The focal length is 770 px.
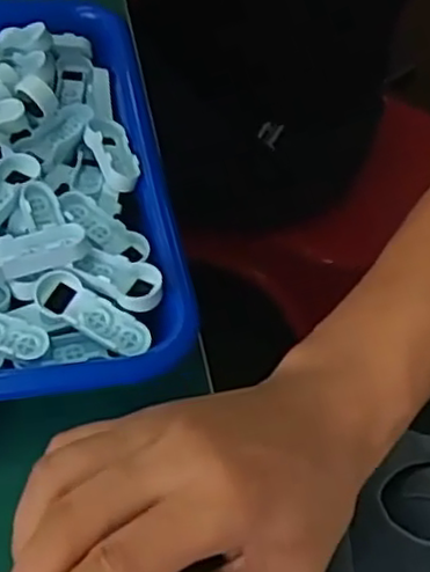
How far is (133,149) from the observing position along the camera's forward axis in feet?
1.18

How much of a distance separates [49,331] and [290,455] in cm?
11.5

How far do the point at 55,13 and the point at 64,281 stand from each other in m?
0.18

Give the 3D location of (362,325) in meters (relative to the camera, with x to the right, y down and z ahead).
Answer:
(0.056, 0.015, 0.294)

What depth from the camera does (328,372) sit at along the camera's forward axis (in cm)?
28.6

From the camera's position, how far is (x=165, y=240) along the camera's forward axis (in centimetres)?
32.3

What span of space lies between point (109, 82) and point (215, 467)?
0.784ft

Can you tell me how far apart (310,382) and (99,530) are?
9.5 centimetres

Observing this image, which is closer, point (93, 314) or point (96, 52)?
point (93, 314)

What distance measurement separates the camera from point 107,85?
1.303 ft

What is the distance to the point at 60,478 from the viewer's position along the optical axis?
24.4 cm

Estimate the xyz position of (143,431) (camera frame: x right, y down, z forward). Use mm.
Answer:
(-23, 47, 253)

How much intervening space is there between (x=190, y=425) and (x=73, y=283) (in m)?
0.10

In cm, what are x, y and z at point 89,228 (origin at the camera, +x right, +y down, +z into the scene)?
(-5.4, -2.5, 33.4)

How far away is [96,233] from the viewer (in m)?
0.33

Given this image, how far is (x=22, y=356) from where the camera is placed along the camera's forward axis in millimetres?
300

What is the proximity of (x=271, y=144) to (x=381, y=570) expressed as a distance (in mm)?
415

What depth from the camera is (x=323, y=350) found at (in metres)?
0.29

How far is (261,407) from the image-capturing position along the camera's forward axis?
261mm
